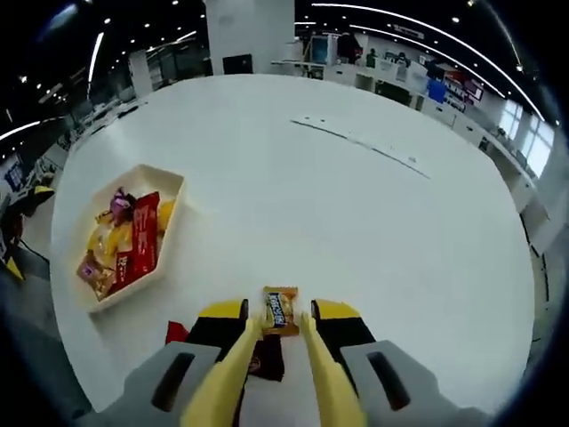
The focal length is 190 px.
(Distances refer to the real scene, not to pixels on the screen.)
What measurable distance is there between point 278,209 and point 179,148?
0.825ft

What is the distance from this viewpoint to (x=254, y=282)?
0.15 meters

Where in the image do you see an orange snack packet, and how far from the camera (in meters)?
[281,309], 0.131 meters

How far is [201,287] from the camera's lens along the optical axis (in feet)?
0.48

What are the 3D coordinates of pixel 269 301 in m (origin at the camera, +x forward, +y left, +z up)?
(0.135, 0.009, -0.064)

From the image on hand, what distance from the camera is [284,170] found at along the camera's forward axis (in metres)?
0.25

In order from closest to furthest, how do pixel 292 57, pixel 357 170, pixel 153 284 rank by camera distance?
pixel 153 284
pixel 357 170
pixel 292 57

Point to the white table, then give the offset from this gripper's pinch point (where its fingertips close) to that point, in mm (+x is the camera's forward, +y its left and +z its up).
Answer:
(356, 213), offset (72, -73, 60)

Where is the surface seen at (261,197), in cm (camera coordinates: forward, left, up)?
(21.6, 2.2, 2.4)

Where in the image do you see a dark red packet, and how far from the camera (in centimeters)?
(262,355), 10.5 centimeters

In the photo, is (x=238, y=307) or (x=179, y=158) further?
(x=179, y=158)

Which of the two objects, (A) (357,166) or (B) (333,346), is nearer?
(B) (333,346)

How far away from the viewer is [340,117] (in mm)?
382

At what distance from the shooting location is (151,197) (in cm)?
15.8

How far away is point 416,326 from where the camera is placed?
117mm

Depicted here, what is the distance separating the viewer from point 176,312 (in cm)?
13.1

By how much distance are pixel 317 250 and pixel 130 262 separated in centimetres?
18.3

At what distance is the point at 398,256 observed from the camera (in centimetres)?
16.4

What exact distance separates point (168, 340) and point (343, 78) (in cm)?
236.9

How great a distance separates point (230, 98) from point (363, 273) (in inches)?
24.23
